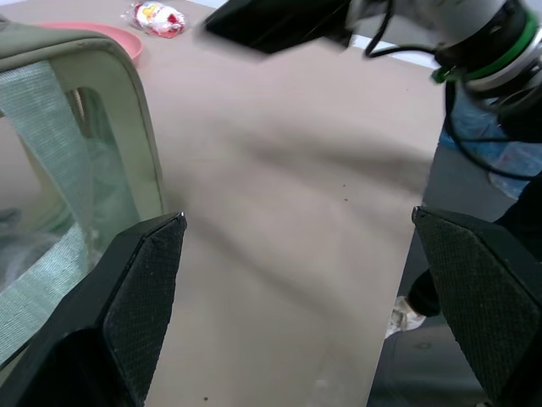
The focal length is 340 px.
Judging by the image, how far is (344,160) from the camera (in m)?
0.355

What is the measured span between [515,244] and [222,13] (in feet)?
0.597

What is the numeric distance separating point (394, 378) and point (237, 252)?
0.279 meters

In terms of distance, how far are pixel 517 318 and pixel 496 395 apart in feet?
0.058

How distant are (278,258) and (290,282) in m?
0.023

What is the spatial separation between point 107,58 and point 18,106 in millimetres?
48

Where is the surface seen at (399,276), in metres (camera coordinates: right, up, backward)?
(0.096, -0.057, -0.254)

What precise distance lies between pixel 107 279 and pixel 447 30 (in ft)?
0.867

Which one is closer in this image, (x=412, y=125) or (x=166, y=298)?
(x=166, y=298)

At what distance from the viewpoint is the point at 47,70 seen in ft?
0.435

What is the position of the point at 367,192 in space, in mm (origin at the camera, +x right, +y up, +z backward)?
(92, 10, -321)

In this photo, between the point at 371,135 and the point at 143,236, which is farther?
the point at 371,135

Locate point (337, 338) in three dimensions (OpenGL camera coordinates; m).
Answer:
(0.041, -0.087, -0.212)

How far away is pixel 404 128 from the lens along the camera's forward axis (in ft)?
1.388

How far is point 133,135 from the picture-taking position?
19.2cm

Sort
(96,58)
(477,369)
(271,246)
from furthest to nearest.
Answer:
(271,246), (96,58), (477,369)

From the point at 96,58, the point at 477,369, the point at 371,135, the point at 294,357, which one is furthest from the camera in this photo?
the point at 371,135

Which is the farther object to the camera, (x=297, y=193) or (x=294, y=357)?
(x=297, y=193)

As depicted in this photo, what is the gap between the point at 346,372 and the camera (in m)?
0.197

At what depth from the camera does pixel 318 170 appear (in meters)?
0.336

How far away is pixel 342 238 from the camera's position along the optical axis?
0.274m

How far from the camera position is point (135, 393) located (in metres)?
0.064

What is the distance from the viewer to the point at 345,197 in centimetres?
31.2
